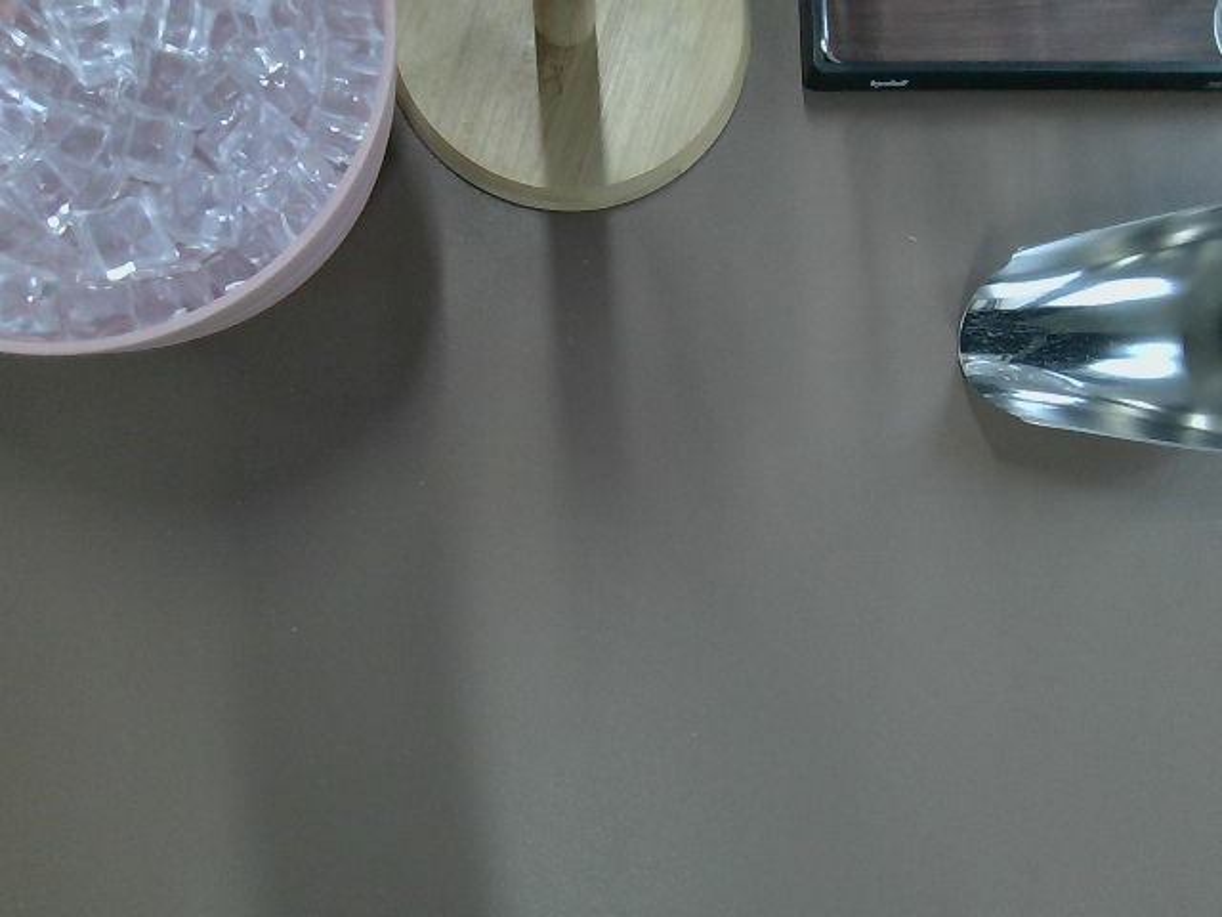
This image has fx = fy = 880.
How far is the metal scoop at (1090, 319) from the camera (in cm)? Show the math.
Actual size ≈ 8.2 cm
Edge pixels: (1090, 232), (1090, 434)
Apparent size = 434 − 232 = 202 px
Depth = focal length × actual size ÷ apparent size = 880 × 8.2 ÷ 202 = 35.7 cm
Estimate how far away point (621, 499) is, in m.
0.36
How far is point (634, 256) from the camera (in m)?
0.37
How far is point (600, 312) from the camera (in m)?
0.36
